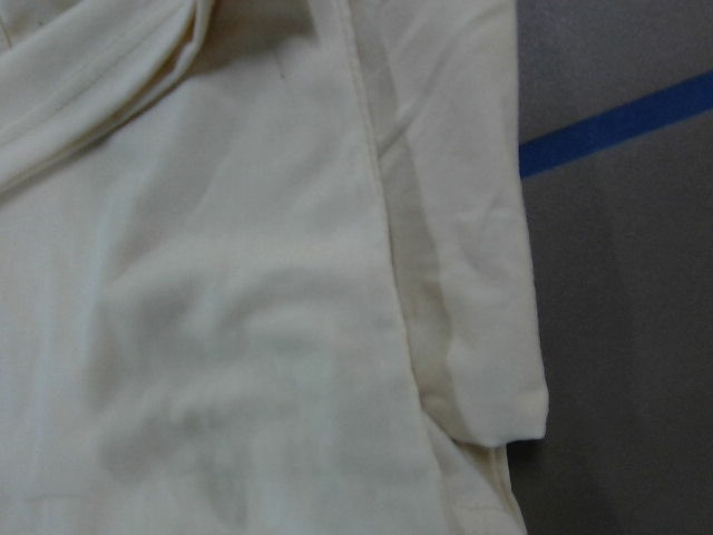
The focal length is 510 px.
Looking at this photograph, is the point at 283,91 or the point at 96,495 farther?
the point at 96,495

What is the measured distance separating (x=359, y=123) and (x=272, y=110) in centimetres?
3.1

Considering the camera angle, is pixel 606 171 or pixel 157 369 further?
pixel 157 369

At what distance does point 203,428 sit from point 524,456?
10.5 cm

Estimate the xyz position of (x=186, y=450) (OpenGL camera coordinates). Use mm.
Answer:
(-59, -64, -179)

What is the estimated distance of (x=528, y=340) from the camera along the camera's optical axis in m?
0.141

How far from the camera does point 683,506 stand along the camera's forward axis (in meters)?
0.144

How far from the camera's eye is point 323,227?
0.161m

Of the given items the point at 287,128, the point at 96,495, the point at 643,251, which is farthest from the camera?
the point at 96,495

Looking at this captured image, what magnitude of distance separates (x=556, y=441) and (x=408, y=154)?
96 millimetres

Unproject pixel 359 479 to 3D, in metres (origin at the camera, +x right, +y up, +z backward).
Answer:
(0.000, -0.065, -0.158)

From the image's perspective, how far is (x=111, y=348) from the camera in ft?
0.600

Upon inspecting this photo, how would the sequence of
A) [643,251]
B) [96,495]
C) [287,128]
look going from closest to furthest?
1. [643,251]
2. [287,128]
3. [96,495]

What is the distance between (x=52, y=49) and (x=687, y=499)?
0.253 metres

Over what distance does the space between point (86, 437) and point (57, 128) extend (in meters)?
0.113

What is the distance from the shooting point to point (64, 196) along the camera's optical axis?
191mm

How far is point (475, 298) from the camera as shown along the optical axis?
0.480ft

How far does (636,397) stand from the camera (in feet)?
0.482

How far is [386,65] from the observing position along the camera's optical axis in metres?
0.158

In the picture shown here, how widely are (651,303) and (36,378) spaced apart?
21.2 cm

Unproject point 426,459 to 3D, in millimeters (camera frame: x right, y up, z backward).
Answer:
(20, -57, -150)

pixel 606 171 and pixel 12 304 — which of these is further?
pixel 12 304

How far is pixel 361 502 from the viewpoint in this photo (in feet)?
0.516
